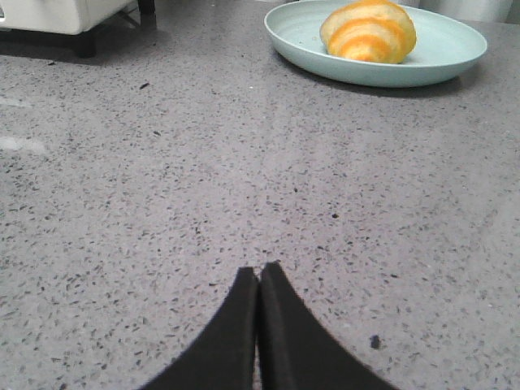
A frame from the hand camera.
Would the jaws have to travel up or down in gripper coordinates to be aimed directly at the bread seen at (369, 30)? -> up
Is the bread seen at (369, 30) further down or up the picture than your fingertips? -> up
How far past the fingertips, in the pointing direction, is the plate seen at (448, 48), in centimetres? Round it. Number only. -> 31
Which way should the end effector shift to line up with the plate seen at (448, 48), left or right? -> right
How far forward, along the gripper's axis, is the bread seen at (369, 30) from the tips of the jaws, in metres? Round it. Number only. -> 0.25
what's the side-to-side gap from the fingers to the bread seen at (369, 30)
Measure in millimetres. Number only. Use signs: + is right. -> +90
